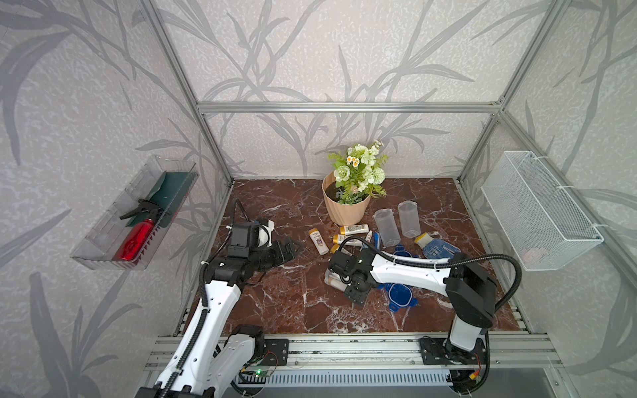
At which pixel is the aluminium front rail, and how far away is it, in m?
(299, 353), 0.761 m
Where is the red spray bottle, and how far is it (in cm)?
(136, 241), 59.6 cm
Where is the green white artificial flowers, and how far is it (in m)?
(362, 173), 0.861 m
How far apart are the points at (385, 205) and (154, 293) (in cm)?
92.0
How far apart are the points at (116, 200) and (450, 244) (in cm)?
111.0
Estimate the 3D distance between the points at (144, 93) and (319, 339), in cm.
93.0
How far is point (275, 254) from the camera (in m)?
0.66
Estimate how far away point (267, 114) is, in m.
1.01
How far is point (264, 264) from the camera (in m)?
0.63
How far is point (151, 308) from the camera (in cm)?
76.0
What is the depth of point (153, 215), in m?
0.66
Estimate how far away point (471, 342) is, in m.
0.59
